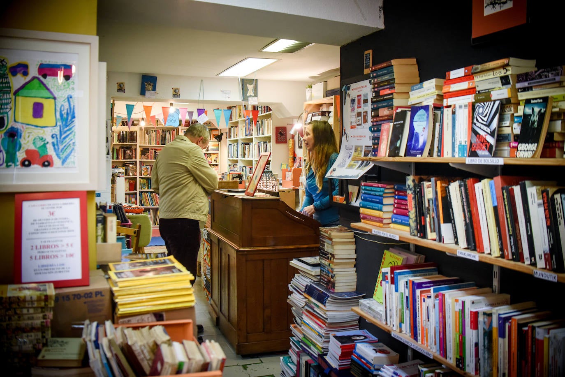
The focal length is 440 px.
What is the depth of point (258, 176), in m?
3.449
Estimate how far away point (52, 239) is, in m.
1.662
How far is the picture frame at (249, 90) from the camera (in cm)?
688.3
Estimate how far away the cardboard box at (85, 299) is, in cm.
159.9
